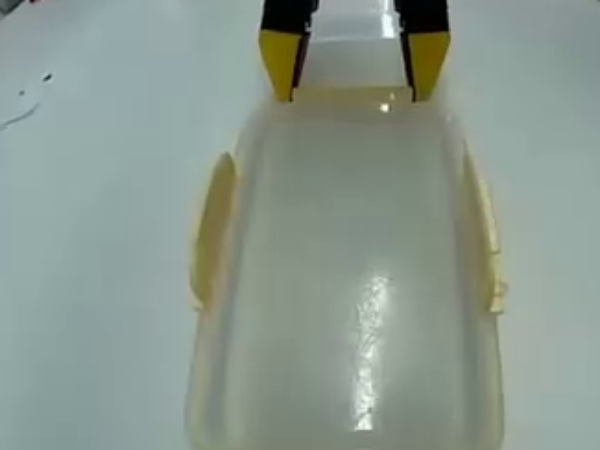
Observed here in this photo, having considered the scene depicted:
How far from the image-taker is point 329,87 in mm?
205

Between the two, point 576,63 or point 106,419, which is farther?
point 576,63

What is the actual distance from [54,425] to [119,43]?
32.9 cm

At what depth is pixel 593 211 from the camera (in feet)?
0.51

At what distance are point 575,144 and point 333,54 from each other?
15.9cm

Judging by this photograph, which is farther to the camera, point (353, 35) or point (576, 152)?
point (353, 35)

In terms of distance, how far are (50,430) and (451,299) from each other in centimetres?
18.3

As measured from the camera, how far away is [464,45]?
24.0 cm

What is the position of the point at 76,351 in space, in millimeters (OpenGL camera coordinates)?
(-104, -51, -151)

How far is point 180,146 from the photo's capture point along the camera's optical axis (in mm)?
211

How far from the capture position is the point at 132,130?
230 mm

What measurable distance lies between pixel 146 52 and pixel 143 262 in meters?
0.21

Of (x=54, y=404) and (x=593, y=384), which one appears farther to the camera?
(x=54, y=404)

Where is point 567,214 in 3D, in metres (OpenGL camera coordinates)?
(0.126, 0.011, -0.156)

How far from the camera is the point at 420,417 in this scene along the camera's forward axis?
118mm

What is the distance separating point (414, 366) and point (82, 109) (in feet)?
0.94

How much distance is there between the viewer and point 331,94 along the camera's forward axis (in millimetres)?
204

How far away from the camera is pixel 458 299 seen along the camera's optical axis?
140 mm

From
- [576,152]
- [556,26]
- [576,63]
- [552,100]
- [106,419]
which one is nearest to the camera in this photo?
[106,419]

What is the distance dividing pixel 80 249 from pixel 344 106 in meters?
0.16

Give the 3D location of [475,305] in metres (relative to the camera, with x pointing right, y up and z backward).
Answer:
(0.067, -0.029, -0.137)

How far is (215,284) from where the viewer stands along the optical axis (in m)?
0.15

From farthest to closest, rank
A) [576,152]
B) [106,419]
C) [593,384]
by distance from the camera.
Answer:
[576,152] > [106,419] > [593,384]
